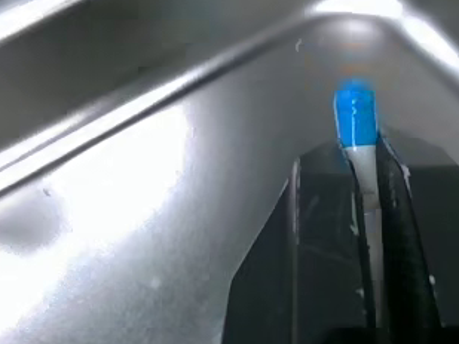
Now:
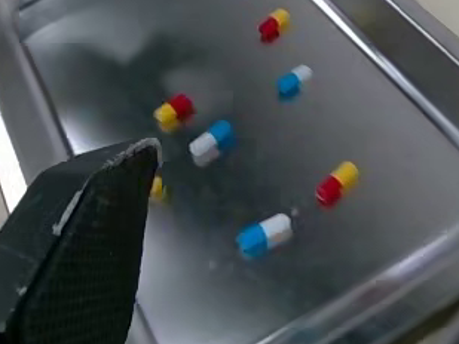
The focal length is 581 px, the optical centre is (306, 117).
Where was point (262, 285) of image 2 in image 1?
out of view
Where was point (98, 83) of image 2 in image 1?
out of view
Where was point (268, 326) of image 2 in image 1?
out of view
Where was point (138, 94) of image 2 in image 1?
out of view
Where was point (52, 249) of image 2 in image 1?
on the gripper
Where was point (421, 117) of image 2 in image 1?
out of view
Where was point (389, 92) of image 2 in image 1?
out of view
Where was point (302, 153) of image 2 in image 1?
out of view
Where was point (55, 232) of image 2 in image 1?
on the gripper
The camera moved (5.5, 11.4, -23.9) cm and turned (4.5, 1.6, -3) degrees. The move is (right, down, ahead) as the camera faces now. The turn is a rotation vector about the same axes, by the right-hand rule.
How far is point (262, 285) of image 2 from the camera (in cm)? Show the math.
In image 1: out of view, so can't triangulate
Estimated depth: about 22.6 cm
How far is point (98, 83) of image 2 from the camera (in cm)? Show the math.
In image 1: out of view, so can't triangulate
Estimated depth: about 30.1 cm
